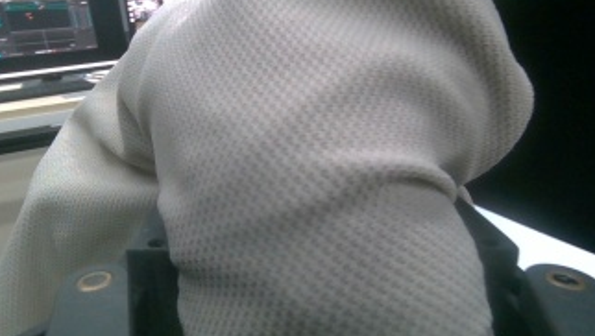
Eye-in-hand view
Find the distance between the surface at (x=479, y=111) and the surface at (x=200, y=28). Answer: 2.2 inches.
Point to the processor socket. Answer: I don't see the processor socket anywhere in the frame.
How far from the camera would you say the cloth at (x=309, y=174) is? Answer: 2.6 inches.
